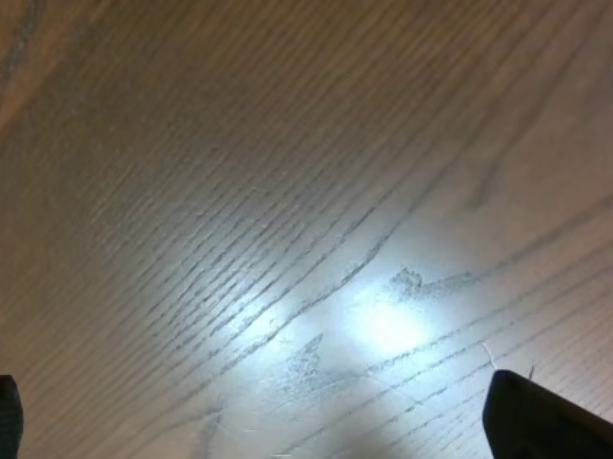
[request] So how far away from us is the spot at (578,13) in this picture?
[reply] approx. 213 mm
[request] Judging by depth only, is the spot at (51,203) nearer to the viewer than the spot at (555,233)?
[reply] yes
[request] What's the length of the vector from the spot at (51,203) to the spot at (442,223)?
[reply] approx. 188 mm
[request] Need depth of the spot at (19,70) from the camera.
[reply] approx. 187 mm
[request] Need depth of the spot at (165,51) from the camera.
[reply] approx. 193 mm
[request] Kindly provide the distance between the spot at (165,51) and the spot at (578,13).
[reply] approx. 174 mm
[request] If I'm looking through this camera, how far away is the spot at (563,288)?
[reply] approx. 262 mm
